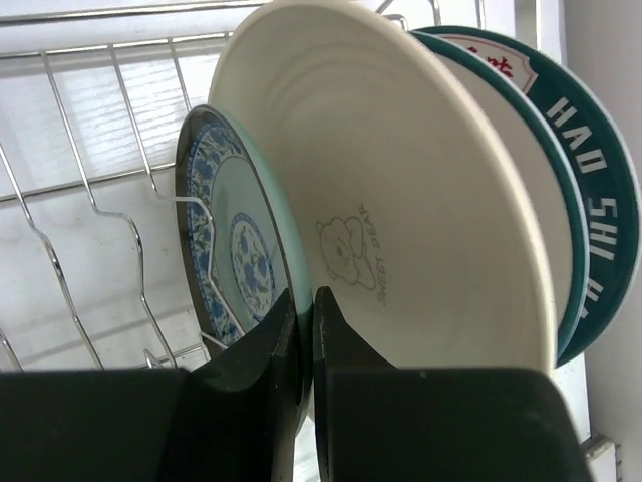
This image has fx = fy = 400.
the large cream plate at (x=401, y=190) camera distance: 12.7 centimetres
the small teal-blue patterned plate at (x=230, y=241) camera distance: 20.1 centimetres
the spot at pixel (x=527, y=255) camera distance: 8.6 centimetres
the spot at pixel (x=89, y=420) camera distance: 3.1 centimetres
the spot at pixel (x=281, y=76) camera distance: 14.6 centimetres
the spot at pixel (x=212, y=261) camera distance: 22.2 centimetres
